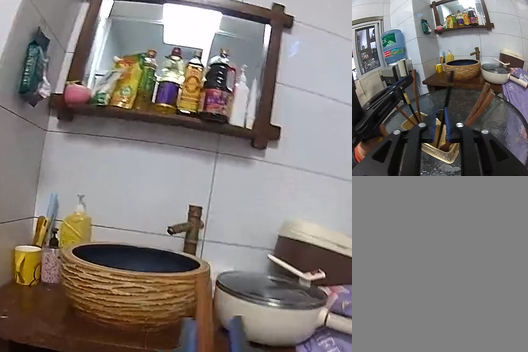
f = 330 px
Find the difference in distance from the camera, the bamboo-style tap at column 190, row 228 versus the vessel basin at column 131, row 282. (Unit: m) Number only.
0.350
distance camera the wooden wall shelf at column 161, row 117
(Unit: m) Number only.
1.030
How do the spot at pixel column 341, row 170 and the lidded cream pan at column 269, row 303 compare, which is closer to the camera?
lidded cream pan at column 269, row 303
Can you tell how far the spot at pixel column 145, row 134 is from the camera? (Unit: m) Number only.
1.105
Answer this for the image: the spot at pixel column 174, row 338 closer to the camera than the spot at pixel column 64, row 174?
yep
Not the pixel distance, the real one: how far is the spot at pixel column 64, row 174 from the bamboo-style tap at column 190, row 228? (Unit: m) Number only.
0.469
